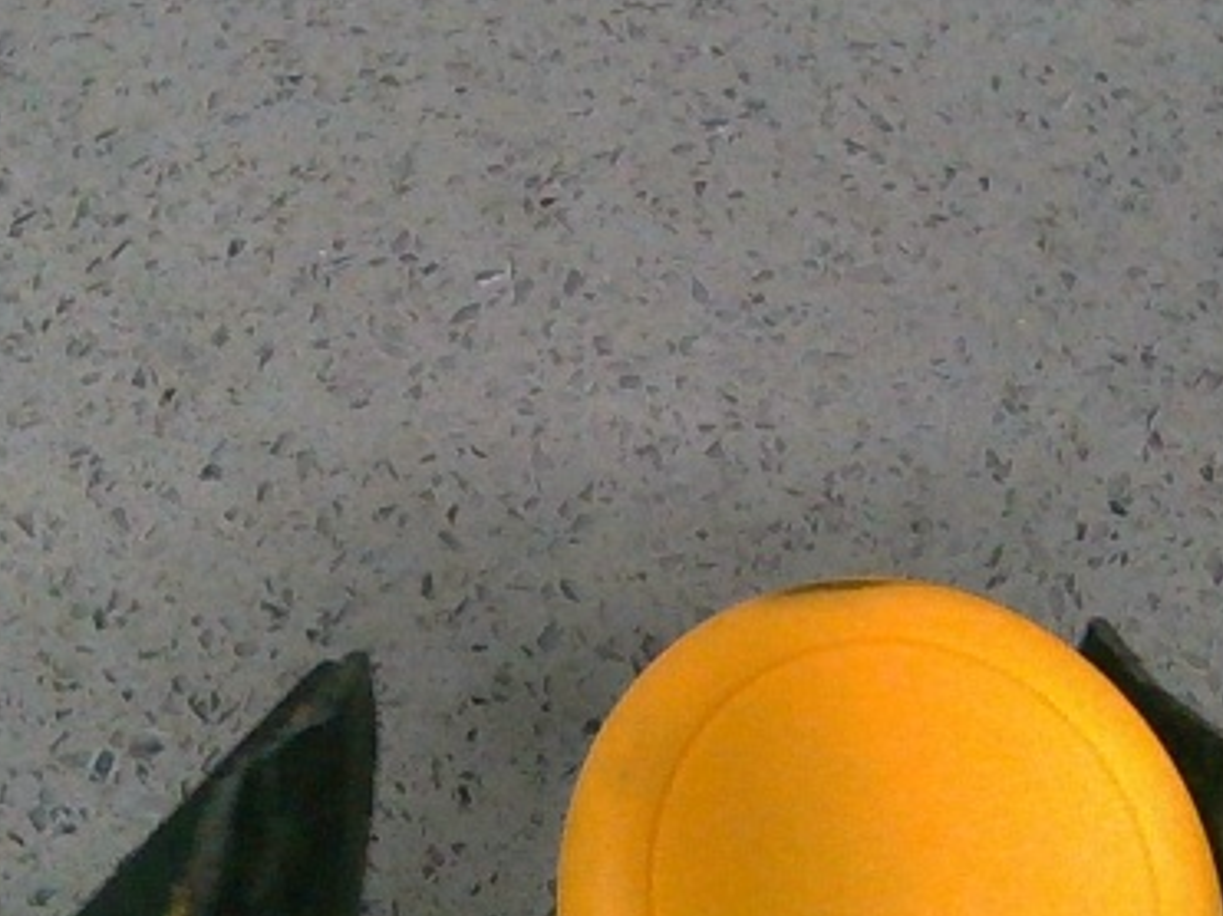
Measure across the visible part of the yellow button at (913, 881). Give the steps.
Physical size ≈ 3.8 cm
Endpoints: (562, 881), (1214, 881)
Size in the image = 1214 − 562 = 652 px
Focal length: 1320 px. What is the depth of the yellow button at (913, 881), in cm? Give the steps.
Distance from the camera = focal length × physical size ÷ size in the image = 1320 × 3.8 ÷ 652 = 7.7 cm
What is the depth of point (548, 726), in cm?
15.4
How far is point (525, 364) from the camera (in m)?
0.18
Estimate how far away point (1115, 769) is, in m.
0.08
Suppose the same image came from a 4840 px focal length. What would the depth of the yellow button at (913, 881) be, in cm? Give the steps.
Distance from the camera = focal length × physical size ÷ size in the image = 4840 × 3.8 ÷ 652 = 28.2 cm
